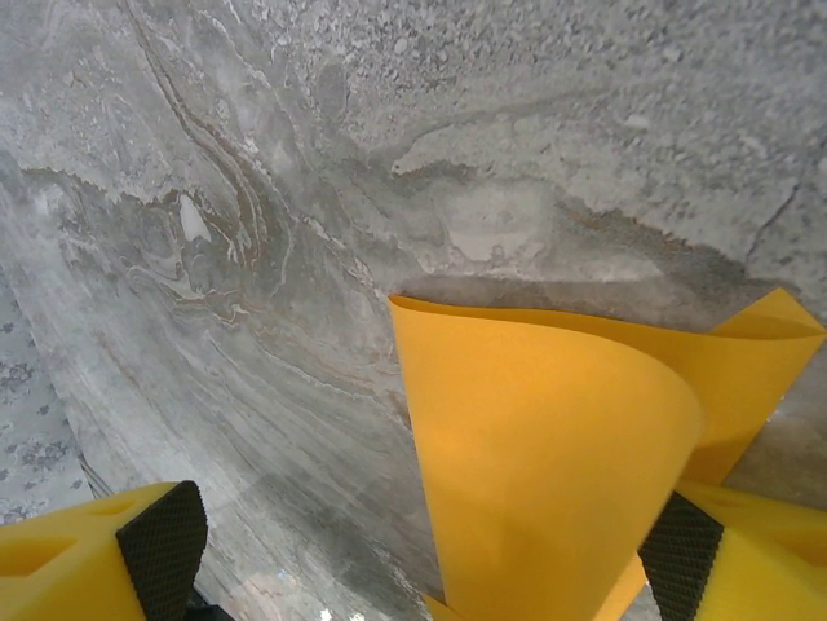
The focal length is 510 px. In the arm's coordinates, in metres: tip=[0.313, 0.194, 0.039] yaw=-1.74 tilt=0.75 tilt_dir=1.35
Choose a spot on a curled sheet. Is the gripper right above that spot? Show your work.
Curled sheet: pixel (543, 454)
Going straight down, the gripper lands at: (496, 440)
Gap right in the picture ≈ 0.012 m
Gap up in the picture ≈ 0.002 m
Picture right, in the arm's axes = (cos(yaw), sin(yaw)) = (cos(-1.74), sin(-1.74)) = (-0.168, -0.986)
Picture up, in the arm's axes = (-sin(yaw), cos(yaw)) = (0.986, -0.168)
Move = gap right · picture right + gap up · picture up = 0.012 · (-0.168, -0.986) + 0.002 · (0.986, -0.168) = (0.000, -0.012) m
New position = tip + move = (0.313, 0.194) + (0.000, -0.012) = (0.313, 0.182) m
Distance to move = √(0.000² + (-0.012)²) = 0.012 m
Lined up (within 0.02 m)? 0.012 < 0.02, so yes
